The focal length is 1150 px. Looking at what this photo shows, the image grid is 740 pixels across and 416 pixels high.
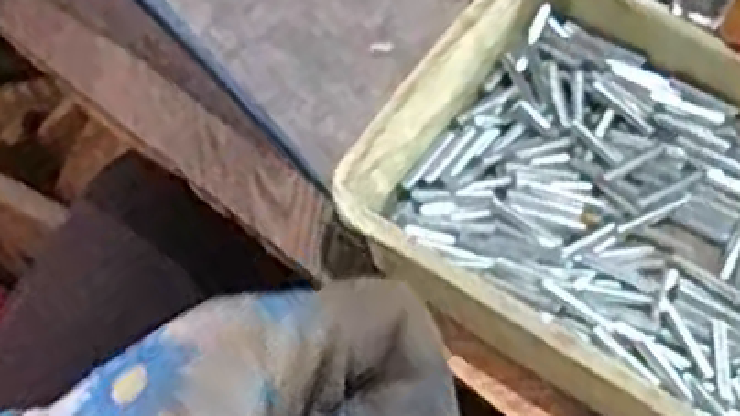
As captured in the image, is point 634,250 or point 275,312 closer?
point 275,312

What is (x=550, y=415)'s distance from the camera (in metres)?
0.38

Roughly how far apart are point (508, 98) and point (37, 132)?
57.8cm

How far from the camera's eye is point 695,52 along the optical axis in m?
0.41

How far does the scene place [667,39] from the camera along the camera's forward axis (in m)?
0.41

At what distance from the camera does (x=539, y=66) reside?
428mm

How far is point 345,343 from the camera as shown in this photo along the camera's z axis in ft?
0.86

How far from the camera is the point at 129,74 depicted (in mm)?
453

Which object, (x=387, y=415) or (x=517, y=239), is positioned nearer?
(x=387, y=415)

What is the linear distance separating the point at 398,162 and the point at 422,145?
0.01m

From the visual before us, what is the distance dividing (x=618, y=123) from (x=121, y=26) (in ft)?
0.64

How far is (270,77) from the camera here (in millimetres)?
447

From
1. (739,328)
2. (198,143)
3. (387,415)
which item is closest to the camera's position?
(387,415)

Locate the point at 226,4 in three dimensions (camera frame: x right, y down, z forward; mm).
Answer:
(-56, -80, 464)

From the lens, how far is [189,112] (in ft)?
1.45

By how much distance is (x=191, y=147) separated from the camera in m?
0.43

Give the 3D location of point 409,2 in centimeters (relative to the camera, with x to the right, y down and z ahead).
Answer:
(1.6, -8.2, 46.1)

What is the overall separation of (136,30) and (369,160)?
0.13 m

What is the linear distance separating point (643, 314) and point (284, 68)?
16.7 centimetres

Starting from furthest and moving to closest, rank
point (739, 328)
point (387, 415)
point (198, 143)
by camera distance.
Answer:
point (198, 143) → point (739, 328) → point (387, 415)

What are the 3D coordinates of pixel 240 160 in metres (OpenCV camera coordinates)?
(-0.047, -0.017, 0.429)

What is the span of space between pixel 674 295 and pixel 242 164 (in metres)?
0.16

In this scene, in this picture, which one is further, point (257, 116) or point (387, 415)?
point (257, 116)
